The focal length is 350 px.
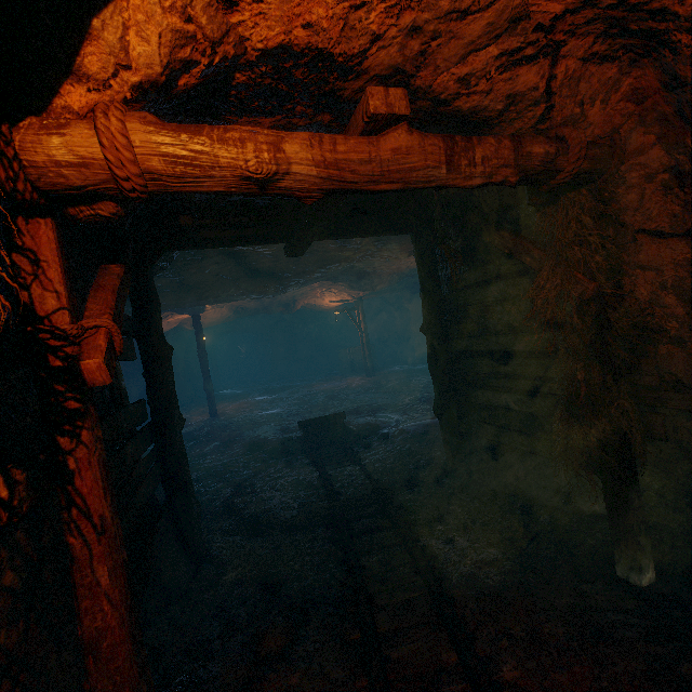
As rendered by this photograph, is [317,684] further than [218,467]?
No

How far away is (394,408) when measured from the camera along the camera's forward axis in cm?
1165

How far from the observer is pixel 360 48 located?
7.21 feet

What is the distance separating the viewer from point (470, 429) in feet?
18.1

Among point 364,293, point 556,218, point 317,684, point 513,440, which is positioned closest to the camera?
point 317,684

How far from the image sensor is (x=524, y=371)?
14.4 feet

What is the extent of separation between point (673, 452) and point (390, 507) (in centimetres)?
326

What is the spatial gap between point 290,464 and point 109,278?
238 inches

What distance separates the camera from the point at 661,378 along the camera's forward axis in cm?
322

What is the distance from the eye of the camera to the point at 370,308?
86.5 ft

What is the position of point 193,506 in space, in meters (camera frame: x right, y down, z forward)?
(-1.97, 2.07, 4.46)

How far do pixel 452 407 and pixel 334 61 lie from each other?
15.7 ft

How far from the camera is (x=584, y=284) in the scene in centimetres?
305

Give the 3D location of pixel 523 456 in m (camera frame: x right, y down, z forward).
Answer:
(2.55, 1.59, 4.95)

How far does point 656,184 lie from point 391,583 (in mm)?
4415

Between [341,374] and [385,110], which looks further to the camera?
[341,374]

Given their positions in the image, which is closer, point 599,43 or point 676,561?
point 599,43

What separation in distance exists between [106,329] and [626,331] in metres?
4.01

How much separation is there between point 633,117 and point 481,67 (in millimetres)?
1289

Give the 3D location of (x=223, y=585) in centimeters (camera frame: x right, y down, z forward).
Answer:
(-146, 285, 412)

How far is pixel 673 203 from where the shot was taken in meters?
2.80

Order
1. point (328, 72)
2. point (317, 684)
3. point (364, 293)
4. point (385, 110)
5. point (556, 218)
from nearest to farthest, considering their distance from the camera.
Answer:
point (385, 110) < point (328, 72) < point (317, 684) < point (556, 218) < point (364, 293)

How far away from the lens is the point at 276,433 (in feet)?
35.2
